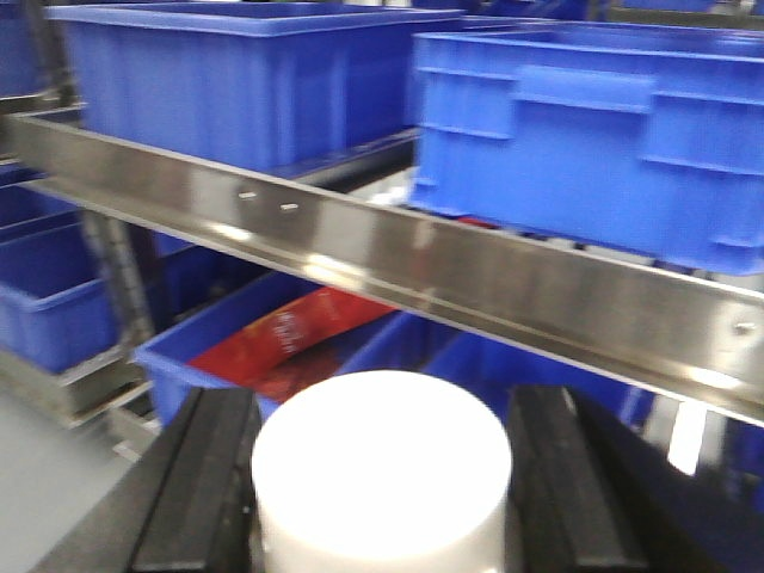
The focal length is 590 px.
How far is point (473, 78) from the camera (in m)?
0.527
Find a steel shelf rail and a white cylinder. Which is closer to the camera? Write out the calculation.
Steel shelf rail: pixel (675, 334), depth: about 45.0 cm
White cylinder: pixel (380, 468), depth: about 9.2 cm
Comparison: 9.2 < 45.0
Answer: white cylinder
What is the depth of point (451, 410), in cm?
10.3
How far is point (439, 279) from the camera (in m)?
0.537
